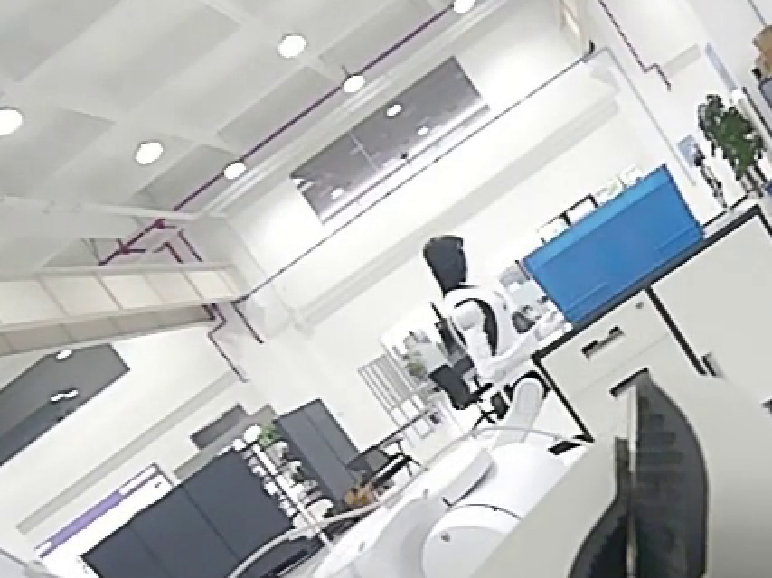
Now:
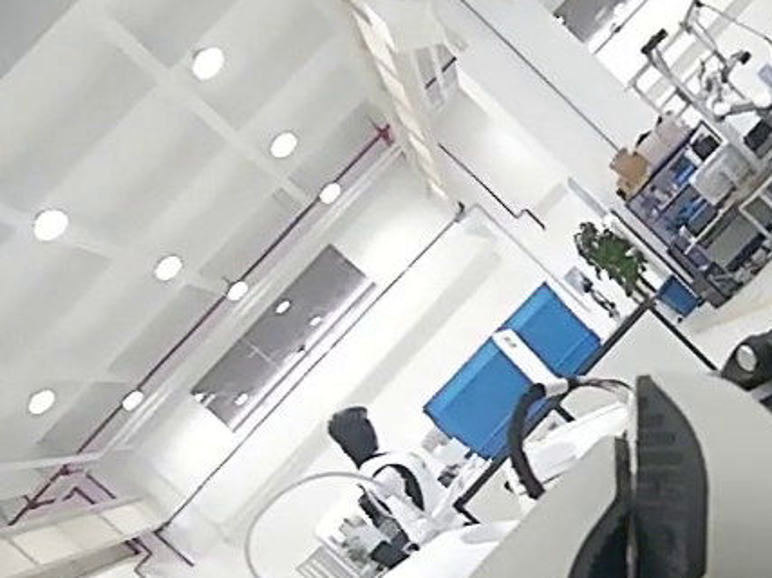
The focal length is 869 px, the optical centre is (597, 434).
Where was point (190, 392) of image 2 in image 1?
[290, 175]
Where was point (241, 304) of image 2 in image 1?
[354, 98]
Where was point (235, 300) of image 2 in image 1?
[350, 93]
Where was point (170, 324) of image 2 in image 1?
[283, 102]
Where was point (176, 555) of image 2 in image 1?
[248, 329]
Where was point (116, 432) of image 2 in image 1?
[213, 198]
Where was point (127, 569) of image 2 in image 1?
[201, 332]
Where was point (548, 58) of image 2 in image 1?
out of view
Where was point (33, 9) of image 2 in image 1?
out of view
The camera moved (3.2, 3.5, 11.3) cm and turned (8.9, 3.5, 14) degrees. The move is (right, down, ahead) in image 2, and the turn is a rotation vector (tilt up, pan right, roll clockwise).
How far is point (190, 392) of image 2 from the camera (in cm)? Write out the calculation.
Same point in image 1: (290, 175)
Lens distortion: too large to triangulate
Depth ≈ 689.7 cm
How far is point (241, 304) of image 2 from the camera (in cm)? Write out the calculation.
Same point in image 1: (354, 98)
Lens distortion: too large to triangulate
Depth ≈ 692.3 cm
